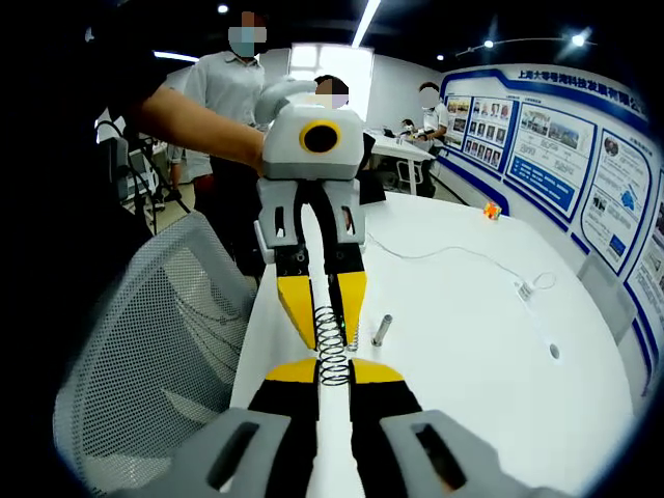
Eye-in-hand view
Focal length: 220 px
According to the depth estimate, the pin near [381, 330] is 27 cm from the camera.
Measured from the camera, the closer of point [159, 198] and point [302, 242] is point [302, 242].
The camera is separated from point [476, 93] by 220 cm.
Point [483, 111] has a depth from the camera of 217 cm.
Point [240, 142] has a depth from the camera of 23 cm.
